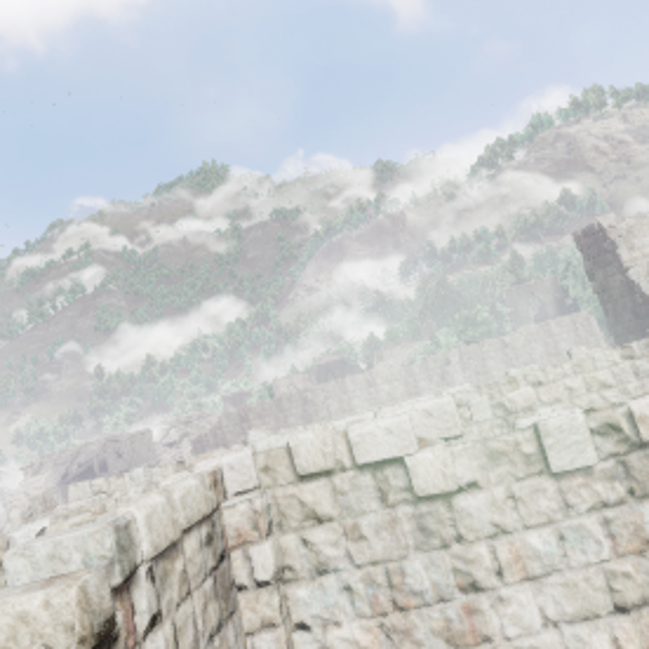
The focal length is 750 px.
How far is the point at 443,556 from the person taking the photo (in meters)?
7.38

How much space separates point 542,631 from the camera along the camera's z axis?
7232 millimetres

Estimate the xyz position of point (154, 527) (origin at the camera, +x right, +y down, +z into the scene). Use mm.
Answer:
(-1255, 1425, 5790)

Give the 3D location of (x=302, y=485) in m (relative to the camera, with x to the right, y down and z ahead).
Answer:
(-0.24, 1.48, 7.65)

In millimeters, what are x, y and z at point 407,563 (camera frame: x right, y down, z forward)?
(738, 2093, 7414)

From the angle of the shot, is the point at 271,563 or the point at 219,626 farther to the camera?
the point at 271,563

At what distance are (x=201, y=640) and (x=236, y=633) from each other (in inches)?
34.2

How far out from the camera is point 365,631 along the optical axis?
742 centimetres

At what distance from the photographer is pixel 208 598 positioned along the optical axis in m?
6.59

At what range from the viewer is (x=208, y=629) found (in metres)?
6.45

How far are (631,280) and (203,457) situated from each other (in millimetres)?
22385

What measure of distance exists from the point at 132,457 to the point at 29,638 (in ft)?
229

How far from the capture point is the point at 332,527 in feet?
24.8

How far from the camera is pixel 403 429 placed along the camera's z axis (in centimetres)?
741

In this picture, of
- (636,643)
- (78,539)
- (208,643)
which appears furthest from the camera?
(636,643)

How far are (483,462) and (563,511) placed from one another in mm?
786

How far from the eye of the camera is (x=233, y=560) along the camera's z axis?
7.36m

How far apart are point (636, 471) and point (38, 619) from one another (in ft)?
17.0

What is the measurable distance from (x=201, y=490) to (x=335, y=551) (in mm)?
1504

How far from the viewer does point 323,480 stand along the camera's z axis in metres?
7.62

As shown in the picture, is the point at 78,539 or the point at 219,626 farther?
the point at 219,626

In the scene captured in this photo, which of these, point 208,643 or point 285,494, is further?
point 285,494

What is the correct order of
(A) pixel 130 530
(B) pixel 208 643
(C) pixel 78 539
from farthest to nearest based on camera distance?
(B) pixel 208 643
(A) pixel 130 530
(C) pixel 78 539
